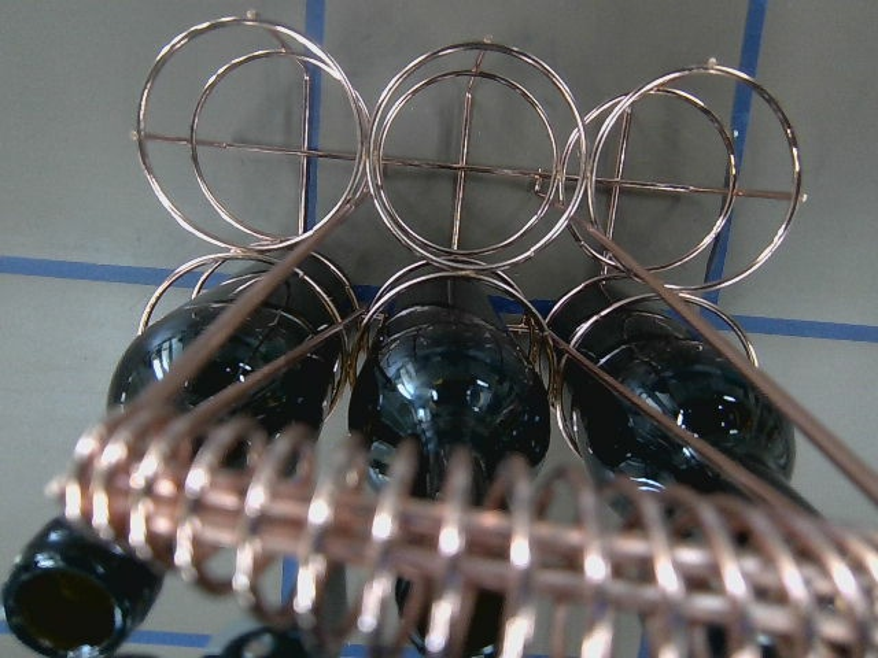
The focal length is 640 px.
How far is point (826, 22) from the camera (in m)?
0.347
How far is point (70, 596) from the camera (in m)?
0.127
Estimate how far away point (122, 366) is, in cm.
21.8
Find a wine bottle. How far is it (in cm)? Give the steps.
Position in the image: (77, 595)
Opposite edges: (15, 561), (130, 630)
Size in the image = sqrt((130 - 15)^2 + (630 - 561)^2) = 134 px
Real size: about 2.7 cm
Distance from the camera = focal length * real size / size in the image = 640 * 2.7 / 134 = 12.9 cm
